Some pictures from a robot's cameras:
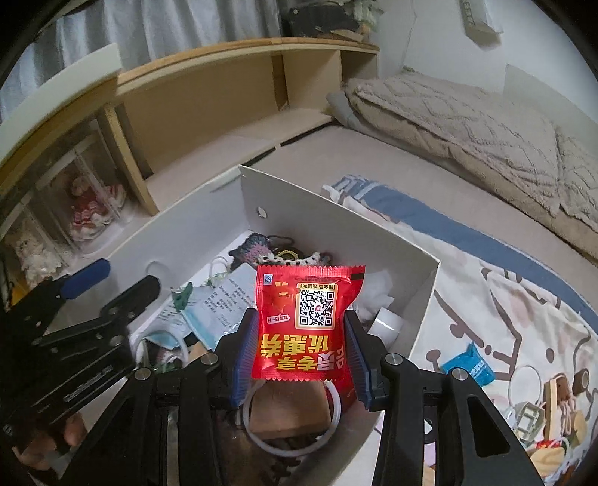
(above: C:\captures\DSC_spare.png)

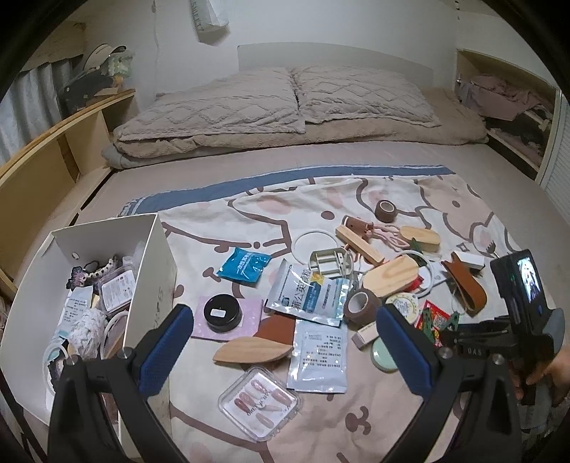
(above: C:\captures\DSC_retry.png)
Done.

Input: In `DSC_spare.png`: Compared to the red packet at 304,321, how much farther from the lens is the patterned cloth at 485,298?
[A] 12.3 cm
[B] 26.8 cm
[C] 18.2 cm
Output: [A]
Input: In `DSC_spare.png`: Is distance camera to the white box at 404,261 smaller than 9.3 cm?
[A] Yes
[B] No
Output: [B]
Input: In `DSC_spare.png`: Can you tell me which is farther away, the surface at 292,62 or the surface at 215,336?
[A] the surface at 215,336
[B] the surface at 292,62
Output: [B]
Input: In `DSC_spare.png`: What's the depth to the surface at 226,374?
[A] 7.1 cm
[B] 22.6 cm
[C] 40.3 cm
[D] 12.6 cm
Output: [A]
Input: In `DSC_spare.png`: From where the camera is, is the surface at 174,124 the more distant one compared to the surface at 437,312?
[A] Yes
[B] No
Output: [A]
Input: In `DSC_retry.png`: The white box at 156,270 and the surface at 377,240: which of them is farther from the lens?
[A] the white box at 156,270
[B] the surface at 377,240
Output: [B]
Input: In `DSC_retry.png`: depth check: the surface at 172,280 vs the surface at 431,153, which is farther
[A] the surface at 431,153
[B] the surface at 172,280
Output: [A]
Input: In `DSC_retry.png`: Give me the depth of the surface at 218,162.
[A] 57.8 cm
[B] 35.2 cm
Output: [A]
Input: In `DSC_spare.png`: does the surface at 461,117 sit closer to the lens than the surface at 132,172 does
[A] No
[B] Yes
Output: [A]
